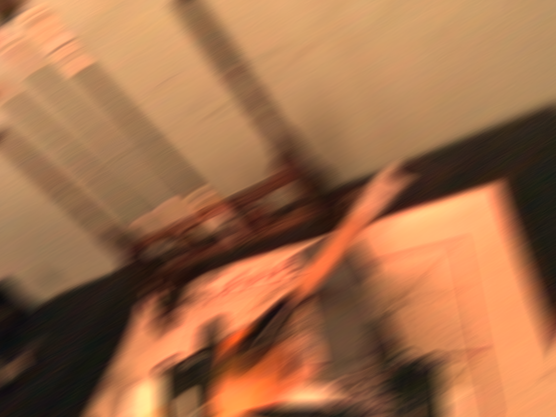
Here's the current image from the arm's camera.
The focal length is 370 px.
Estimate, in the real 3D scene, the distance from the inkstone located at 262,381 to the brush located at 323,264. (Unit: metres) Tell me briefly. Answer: Roughly 0.124 metres.
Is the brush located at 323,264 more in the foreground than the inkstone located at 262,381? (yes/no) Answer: Yes.
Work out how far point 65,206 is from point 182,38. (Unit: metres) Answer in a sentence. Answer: It's about 0.400 metres.
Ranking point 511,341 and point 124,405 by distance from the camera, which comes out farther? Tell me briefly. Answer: Point 124,405, I'd say.
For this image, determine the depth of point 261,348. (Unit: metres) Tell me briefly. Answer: Estimated at 0.284 metres.
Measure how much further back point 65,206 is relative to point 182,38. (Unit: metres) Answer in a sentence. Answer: It's 0.240 metres deeper.
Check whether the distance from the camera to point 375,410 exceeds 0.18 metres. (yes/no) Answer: Yes.
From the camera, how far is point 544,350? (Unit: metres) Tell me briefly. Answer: Depth: 0.212 metres.
